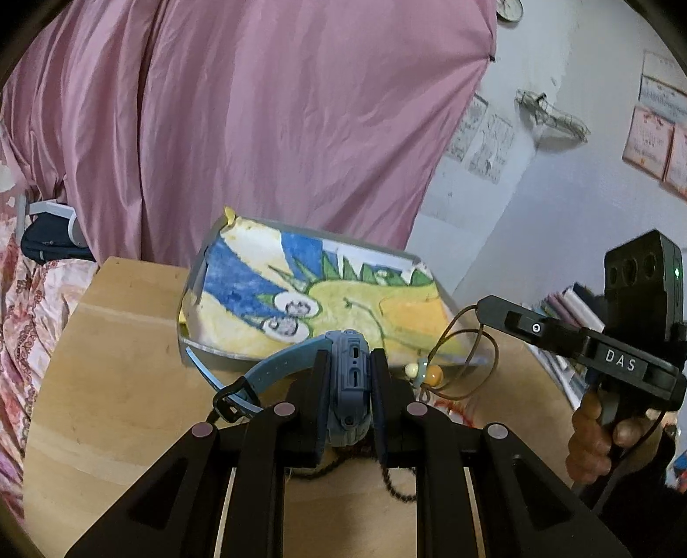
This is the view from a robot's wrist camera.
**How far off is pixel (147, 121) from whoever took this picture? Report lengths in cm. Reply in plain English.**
45.7 cm, roughly.

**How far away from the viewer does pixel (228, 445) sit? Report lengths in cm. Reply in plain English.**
About 6.2 cm.

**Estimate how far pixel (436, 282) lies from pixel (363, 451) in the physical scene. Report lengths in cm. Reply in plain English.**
That's roughly 31.4 cm.

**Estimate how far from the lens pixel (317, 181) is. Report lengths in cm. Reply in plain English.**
The camera is 79.0 cm from pixel (317, 181).

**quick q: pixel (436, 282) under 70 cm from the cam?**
Yep

